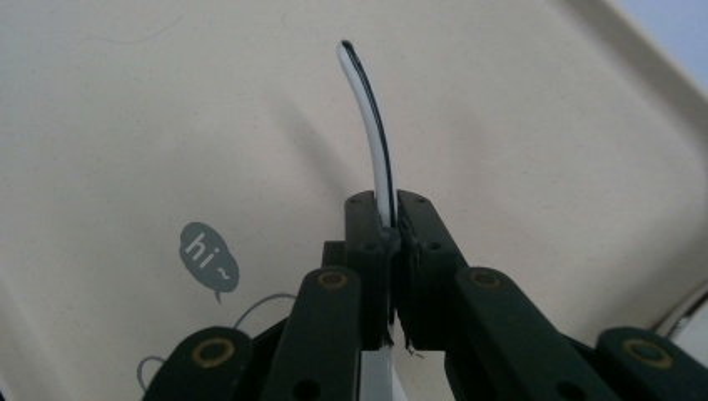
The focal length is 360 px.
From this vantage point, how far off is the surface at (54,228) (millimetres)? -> 152
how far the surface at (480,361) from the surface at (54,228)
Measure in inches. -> 6.8
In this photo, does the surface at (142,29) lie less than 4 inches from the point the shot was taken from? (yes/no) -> no
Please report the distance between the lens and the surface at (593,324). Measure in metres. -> 0.130
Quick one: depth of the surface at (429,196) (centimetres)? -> 14.1
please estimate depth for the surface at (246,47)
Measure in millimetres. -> 155
